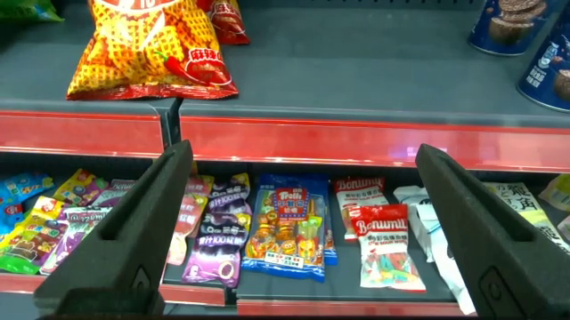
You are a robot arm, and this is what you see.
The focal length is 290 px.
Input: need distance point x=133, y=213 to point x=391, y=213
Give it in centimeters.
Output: 59.0 centimetres.
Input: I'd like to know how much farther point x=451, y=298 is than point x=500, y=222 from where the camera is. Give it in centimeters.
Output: 47.5 centimetres.
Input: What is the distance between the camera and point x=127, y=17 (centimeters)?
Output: 23.0 centimetres.
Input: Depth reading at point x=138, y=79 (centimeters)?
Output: 25.1 centimetres.
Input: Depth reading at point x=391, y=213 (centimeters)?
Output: 60.3 centimetres.
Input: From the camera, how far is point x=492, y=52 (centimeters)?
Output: 35.1 centimetres.
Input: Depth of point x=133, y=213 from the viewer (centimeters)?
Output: 8.5 centimetres.
